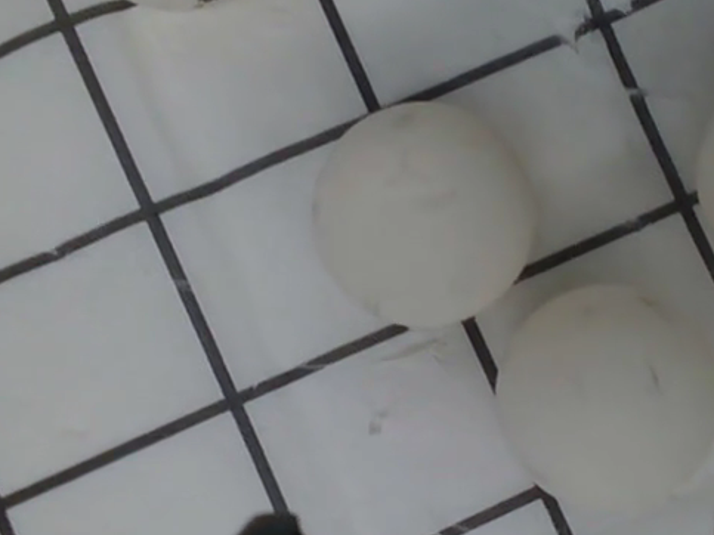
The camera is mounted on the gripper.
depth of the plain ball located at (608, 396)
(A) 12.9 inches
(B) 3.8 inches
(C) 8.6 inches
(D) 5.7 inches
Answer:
C
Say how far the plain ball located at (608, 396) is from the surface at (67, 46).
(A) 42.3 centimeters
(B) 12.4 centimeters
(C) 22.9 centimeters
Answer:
B
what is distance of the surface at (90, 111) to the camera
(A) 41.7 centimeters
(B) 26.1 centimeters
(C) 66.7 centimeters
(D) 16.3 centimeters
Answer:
B
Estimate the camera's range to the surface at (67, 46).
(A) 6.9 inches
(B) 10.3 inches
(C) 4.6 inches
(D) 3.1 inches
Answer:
B
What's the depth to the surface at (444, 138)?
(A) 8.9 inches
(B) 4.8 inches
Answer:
A
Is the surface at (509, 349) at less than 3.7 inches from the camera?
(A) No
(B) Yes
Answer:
A
